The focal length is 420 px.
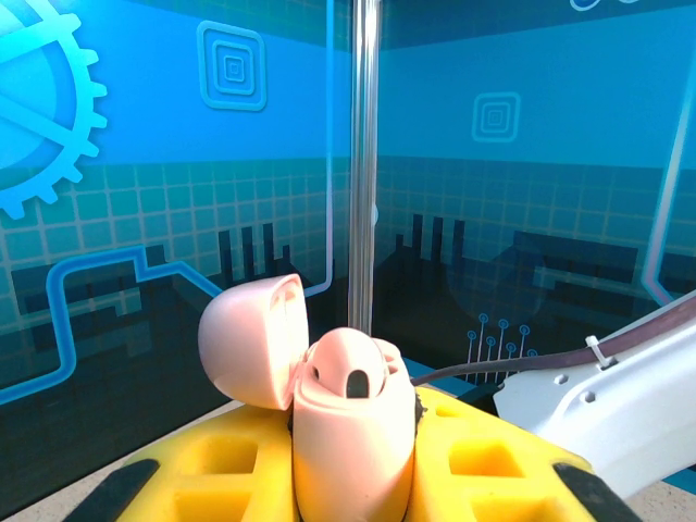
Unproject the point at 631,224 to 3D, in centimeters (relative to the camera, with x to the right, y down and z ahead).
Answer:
(39.4, -5.0, 58.3)

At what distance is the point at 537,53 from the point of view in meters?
0.62

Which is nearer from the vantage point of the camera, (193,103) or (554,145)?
(193,103)

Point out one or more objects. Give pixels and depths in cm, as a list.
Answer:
- pink charging case (350, 436): 6.3 cm
- lid (257, 343): 6.9 cm

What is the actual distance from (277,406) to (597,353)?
0.627 feet

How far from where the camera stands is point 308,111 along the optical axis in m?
0.74

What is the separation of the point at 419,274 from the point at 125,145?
1.798 feet

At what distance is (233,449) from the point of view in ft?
0.23

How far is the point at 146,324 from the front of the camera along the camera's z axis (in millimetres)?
591

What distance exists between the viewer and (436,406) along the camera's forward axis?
0.08 m

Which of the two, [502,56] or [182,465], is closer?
[182,465]

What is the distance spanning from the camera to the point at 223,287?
678 mm

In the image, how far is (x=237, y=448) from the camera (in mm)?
70

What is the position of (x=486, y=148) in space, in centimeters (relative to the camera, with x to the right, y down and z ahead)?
(22.9, -18.4, 69.5)

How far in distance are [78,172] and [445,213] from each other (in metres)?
0.57

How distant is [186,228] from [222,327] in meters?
0.59

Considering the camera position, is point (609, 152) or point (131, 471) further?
point (609, 152)

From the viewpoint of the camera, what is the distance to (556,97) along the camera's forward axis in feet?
2.01
